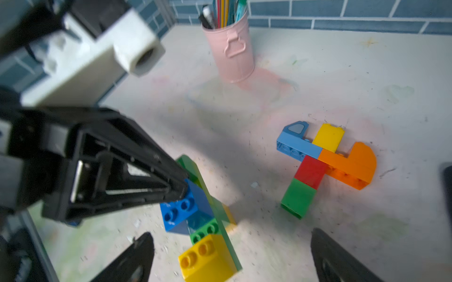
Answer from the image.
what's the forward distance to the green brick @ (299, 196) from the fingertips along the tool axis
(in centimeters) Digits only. 10.1
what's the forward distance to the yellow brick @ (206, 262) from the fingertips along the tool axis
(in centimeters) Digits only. 0.5
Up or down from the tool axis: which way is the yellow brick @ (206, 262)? down
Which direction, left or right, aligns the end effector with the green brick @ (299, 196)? right
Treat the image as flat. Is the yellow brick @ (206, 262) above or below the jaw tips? below
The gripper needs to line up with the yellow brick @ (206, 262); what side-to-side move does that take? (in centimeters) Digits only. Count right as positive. -1.7
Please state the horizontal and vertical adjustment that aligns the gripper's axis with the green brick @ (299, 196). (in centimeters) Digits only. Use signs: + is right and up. (9.3, -6.3)
